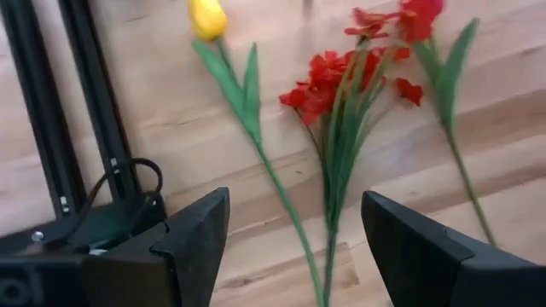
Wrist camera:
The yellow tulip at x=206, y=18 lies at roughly 0.253 m from the camera.
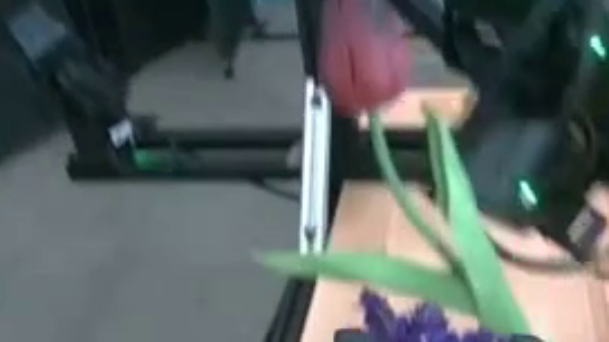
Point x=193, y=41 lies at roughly 3.084 m from the camera.
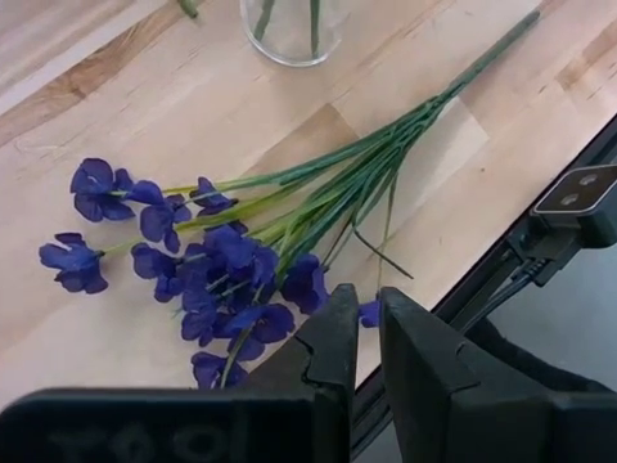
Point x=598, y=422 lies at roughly 0.032 m from the camera.
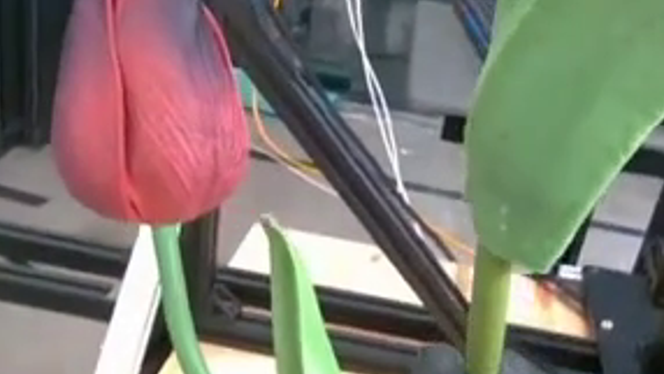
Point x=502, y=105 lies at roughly 0.081 m from the camera.
